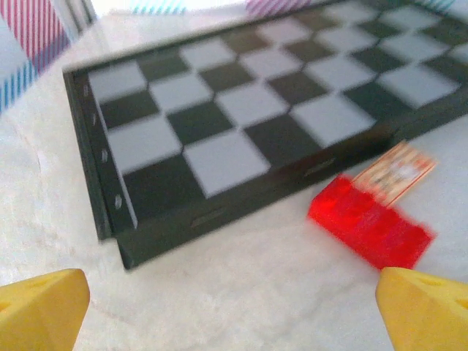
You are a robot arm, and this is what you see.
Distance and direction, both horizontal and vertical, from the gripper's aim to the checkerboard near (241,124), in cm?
right: 0.7, up: 1.9

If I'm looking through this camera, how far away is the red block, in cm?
16.3

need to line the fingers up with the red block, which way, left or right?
right

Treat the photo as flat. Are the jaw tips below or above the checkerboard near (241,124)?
below

